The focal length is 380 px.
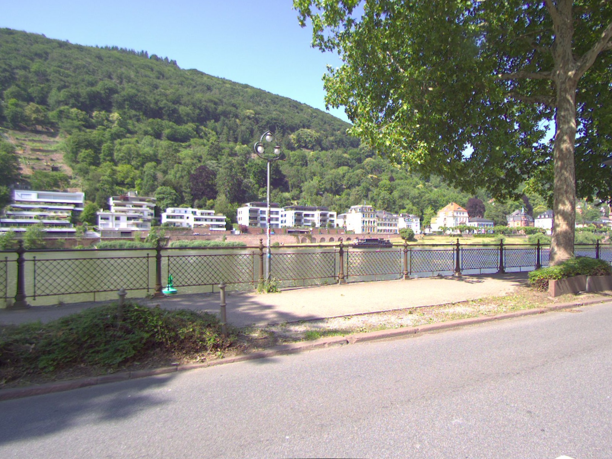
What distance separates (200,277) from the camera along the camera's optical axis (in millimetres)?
9329

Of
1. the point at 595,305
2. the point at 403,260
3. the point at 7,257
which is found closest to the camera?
the point at 7,257

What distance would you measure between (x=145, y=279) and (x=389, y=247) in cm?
711

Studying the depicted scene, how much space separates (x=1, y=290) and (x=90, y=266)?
1.52m

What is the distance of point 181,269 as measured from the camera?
29.9 ft

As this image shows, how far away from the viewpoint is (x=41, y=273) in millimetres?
7961

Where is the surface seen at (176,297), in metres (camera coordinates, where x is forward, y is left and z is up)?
(8.53, 2.86, -1.45)

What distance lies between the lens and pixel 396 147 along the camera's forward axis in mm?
10376

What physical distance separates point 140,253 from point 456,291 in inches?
303

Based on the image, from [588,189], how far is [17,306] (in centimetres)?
2522

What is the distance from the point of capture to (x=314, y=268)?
10.8 m

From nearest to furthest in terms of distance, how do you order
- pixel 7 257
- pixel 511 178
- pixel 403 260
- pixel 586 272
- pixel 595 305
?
pixel 7 257 < pixel 595 305 < pixel 586 272 < pixel 403 260 < pixel 511 178

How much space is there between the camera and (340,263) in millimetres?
11097

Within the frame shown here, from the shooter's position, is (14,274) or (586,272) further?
(586,272)

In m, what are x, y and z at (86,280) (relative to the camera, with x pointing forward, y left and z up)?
(8.30, 4.67, -1.05)

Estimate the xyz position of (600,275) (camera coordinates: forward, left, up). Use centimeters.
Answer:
(1020, -833, -127)

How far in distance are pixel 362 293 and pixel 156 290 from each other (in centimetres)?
479

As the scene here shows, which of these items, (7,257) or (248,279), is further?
(248,279)

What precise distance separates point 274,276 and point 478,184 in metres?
14.2

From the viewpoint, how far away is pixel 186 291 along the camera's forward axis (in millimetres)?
9144

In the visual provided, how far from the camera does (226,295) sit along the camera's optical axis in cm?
877

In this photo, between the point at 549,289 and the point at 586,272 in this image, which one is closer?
the point at 549,289

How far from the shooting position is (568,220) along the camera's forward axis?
1080 centimetres
